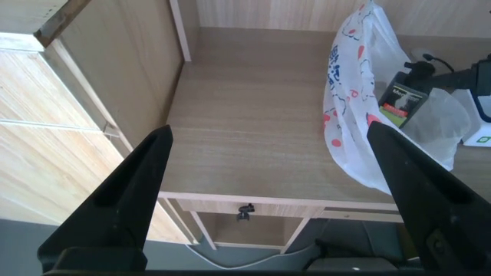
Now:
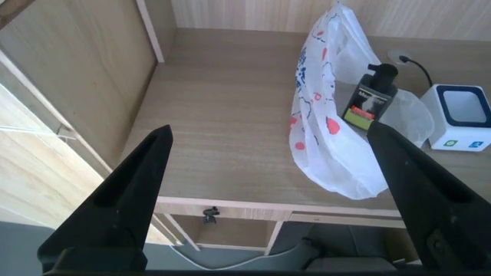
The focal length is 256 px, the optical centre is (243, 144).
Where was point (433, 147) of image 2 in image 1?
[465, 144]
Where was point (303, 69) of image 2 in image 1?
[336, 66]
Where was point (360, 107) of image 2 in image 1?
[392, 105]
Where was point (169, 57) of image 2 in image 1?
[196, 56]
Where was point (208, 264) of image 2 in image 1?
[224, 263]
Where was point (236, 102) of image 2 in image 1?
[266, 100]
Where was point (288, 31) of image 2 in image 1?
[310, 30]
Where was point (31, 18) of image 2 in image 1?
[88, 16]
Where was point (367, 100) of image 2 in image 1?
[401, 97]
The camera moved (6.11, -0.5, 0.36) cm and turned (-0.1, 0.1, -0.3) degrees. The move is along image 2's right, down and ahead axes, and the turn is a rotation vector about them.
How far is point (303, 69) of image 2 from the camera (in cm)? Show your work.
Match in image 1: (336, 66)
Lens distortion: small
Corrected for the turn = (336, 66) rotated by (0.1, -0.1, 0.3) degrees = (336, 66)
Parallax in x = 336 − 303 = 33 px
Pixels from centre = 336 − 243 = 93 px
Depth = (focal length × move right − pixels from centre × move ahead) ÷ parallax = (256 × 6.11 − 93 × 0.36) ÷ 33 = (1564.16 − 33.48) ÷ 33 = 1530.68 ÷ 33 = 46.4 cm
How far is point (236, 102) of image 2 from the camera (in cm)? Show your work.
Match in image 1: (266, 100)
Lens distortion: small
Corrected for the turn = (266, 100) rotated by (0.1, -0.1, 0.3) degrees = (266, 100)
Parallax in x = 266 − 236 = 30 px
Pixels from centre = 266 − 243 = 23 px
Depth = (focal length × move right − pixels from centre × move ahead) ÷ parallax = (256 × 6.11 − 23 × 0.36) ÷ 30 = (1564.16 − 8.28) ÷ 30 = 1555.88 ÷ 30 = 51.9 cm
